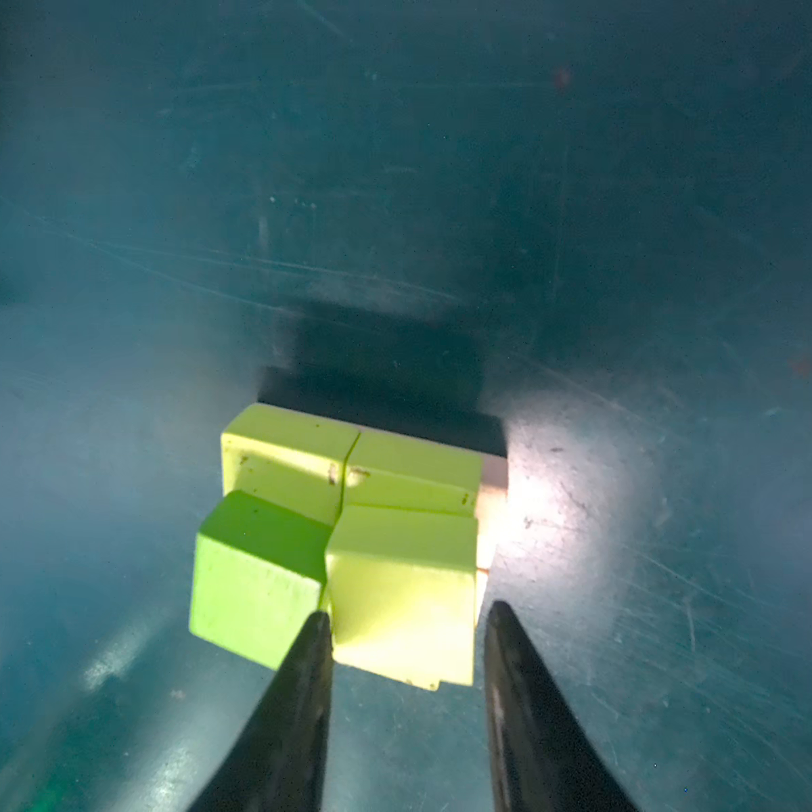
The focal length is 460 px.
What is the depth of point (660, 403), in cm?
11.0
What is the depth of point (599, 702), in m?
0.15
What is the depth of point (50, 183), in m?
0.12
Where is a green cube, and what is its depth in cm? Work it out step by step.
Position in the image: (258, 559)
Opposite edges: (196, 555), (319, 604)
Size in pixels = √((319 - 196)² + (604 - 555)²) = 132 px
Physical size ≈ 2.9 cm
Depth = focal length × physical size / size in pixels = 460 × 2.9 / 132 = 10.1 cm
